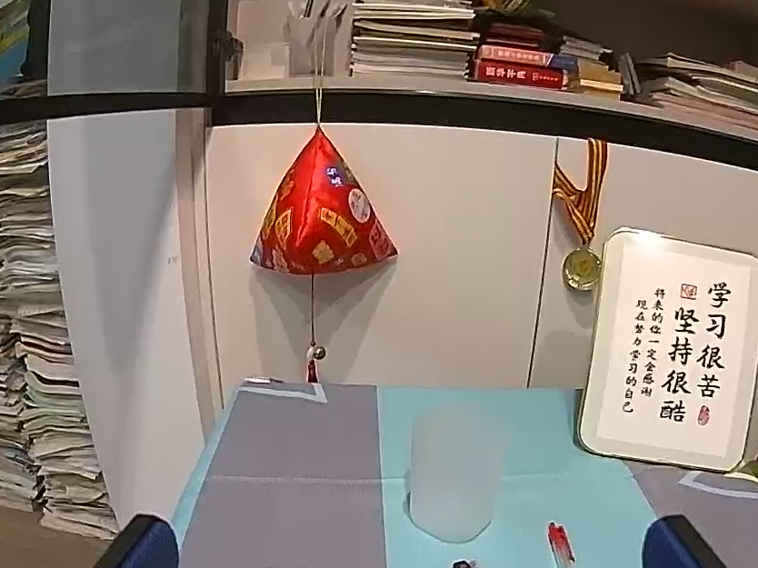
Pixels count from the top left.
Input: What length does the frosted cup have? Use a full sentence.
Output: The true length of the frosted cup, not its pixel size, is 111 mm.
Input: Pick the farther one: the framed sign or the frosted cup. Use a full sentence.
Output: Of the framed sign and the frosted cup, the camera is farther from the framed sign.
Input: Looking at the frosted cup, how wide is it? Use a full sentence.
Output: The width of the frosted cup is 72 mm.
